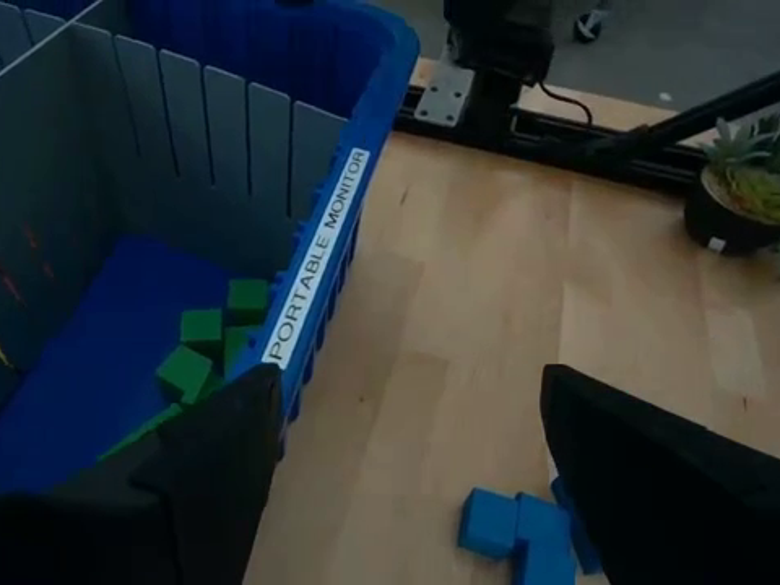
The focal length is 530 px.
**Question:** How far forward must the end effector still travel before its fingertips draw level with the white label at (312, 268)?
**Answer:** Estimated 4.4in.

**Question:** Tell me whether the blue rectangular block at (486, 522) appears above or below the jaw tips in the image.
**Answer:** The blue rectangular block at (486, 522) appears below the jaw tips in the image.

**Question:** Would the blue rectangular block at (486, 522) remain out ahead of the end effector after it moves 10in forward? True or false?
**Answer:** False

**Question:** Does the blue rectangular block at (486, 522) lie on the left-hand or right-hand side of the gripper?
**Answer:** From what I can see, right.

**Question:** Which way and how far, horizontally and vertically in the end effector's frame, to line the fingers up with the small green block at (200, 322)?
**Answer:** Move 5.4in to the left and 3.8in down.

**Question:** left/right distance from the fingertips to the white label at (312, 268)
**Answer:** It comes to 1.3in to the left.

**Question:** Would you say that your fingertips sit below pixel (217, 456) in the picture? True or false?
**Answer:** False.

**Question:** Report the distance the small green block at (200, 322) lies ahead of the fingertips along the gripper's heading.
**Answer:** The small green block at (200, 322) is 10.6in ahead.

